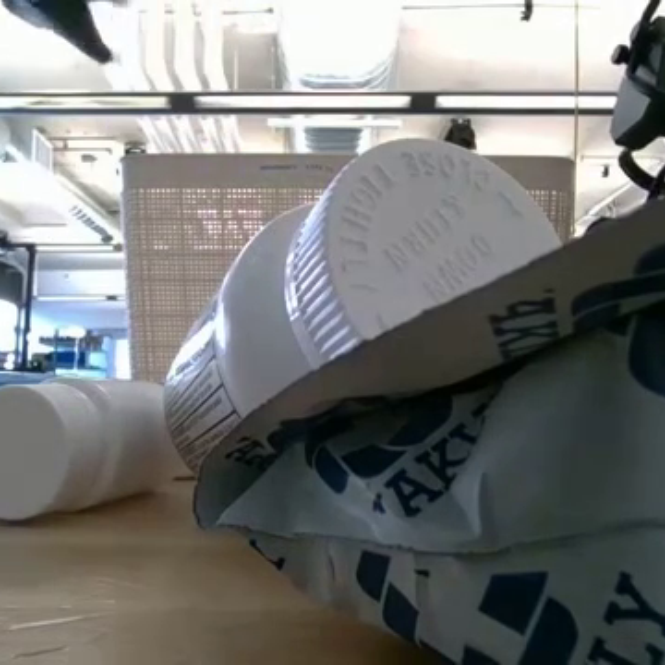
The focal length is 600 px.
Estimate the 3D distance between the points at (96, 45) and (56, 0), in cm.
4.4
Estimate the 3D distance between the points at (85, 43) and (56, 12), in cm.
3.1
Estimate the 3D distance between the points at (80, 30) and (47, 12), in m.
0.03
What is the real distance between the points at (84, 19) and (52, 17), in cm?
2.1
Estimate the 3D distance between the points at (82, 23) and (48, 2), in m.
0.03
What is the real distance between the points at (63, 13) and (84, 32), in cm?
2.0
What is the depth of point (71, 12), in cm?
43.7
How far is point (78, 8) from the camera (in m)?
0.44
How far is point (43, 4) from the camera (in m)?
0.43
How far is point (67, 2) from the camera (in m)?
0.44
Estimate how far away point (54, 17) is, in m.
0.43
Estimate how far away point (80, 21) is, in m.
0.44
